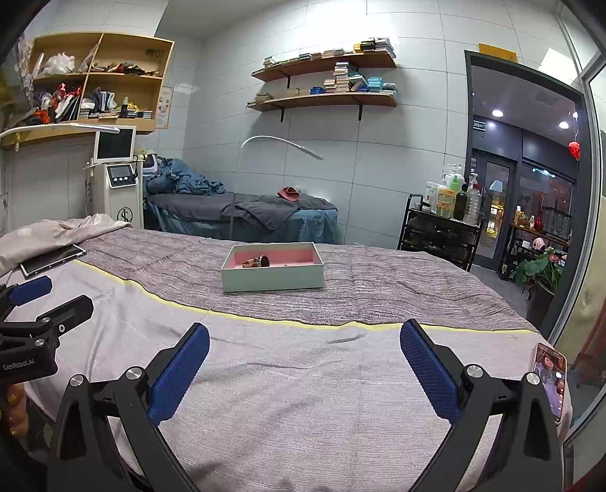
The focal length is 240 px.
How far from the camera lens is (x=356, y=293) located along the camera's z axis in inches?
17.20

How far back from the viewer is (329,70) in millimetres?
1450

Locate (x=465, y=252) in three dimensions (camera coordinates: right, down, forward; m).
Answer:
(0.686, 0.023, 0.844)

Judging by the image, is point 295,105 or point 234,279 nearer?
point 234,279

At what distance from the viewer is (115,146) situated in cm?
123.3

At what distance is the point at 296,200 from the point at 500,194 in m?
3.997

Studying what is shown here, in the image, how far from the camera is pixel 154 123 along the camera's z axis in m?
1.506

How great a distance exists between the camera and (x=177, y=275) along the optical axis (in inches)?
19.15

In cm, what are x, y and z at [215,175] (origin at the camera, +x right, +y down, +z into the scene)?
(-92.2, -75.5, 234.6)

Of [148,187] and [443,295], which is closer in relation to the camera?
[443,295]

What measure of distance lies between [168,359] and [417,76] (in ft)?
5.791

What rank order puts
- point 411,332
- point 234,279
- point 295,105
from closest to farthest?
point 411,332, point 234,279, point 295,105

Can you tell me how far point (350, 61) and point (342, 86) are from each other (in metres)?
0.244

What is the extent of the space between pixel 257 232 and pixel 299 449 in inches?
41.92

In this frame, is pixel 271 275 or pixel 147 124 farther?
pixel 147 124

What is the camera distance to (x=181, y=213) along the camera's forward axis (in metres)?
1.523

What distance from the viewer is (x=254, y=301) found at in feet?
1.356

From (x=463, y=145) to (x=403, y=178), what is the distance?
46.6cm

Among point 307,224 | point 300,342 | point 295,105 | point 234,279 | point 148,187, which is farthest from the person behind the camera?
point 148,187

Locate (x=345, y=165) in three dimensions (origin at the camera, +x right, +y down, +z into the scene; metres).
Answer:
(0.295, -0.564, 1.582)

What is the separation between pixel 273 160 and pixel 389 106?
1033 millimetres

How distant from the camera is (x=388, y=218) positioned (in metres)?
1.490

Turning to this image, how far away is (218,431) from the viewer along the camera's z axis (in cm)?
15.9
